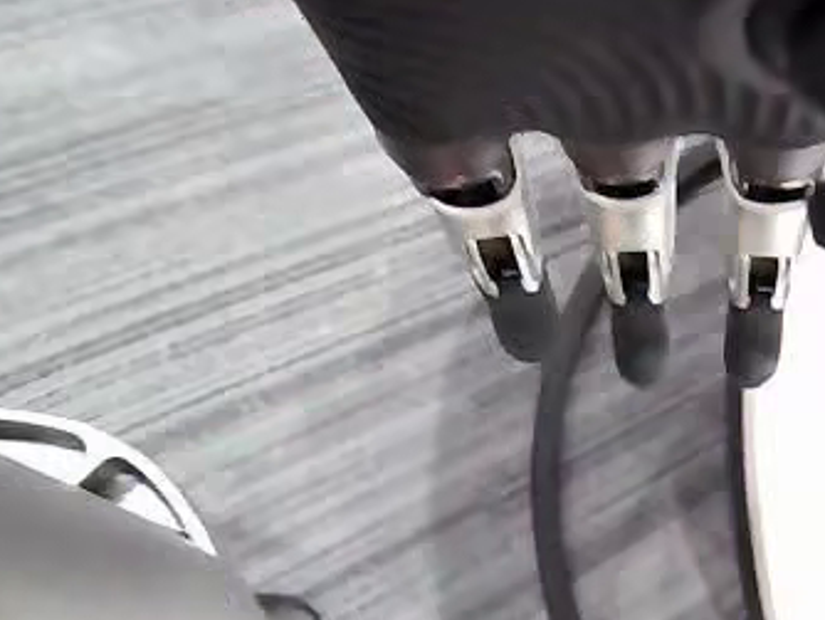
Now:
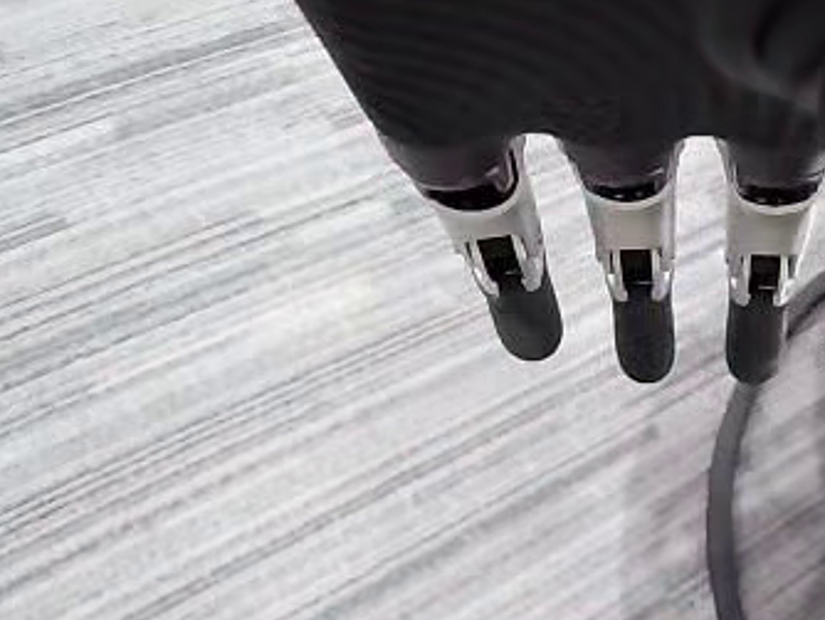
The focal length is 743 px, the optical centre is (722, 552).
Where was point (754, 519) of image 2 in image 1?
[587, 426]
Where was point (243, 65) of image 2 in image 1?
out of view
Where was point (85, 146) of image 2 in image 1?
out of view
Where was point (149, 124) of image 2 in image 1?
out of view
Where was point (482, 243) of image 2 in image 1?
on the gripper
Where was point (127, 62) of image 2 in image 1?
out of view
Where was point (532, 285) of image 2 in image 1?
on the gripper
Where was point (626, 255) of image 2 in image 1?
on the gripper
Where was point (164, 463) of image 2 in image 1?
out of view
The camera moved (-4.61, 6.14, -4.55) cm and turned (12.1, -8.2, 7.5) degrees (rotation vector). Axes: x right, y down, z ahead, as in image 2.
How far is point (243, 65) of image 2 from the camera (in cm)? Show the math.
In image 1: out of view, so can't triangulate
Depth by eye ≈ 62.5 cm
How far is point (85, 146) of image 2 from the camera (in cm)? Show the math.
In image 1: out of view, so can't triangulate
Depth by eye ≈ 58.1 cm
